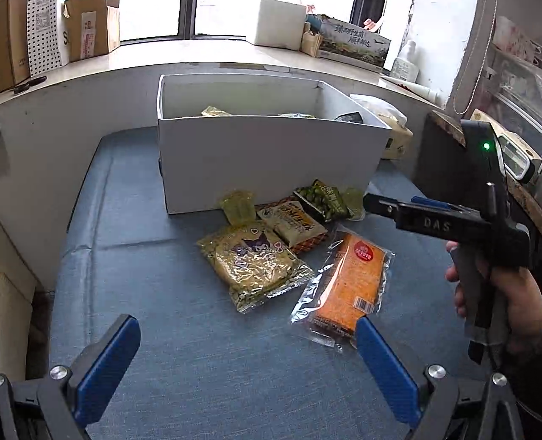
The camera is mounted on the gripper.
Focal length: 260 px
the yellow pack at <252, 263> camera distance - 24.2 centimetres
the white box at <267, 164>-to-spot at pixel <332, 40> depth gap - 41.3 centimetres
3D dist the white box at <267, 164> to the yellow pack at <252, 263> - 11.4 centimetres
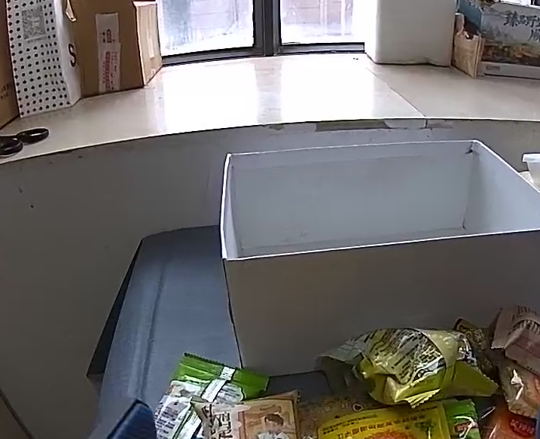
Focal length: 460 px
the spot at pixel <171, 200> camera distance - 58.8 centimetres
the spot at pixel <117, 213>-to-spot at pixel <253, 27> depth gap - 43.1 centimetres
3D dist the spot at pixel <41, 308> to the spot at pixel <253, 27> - 75.1 centimetres
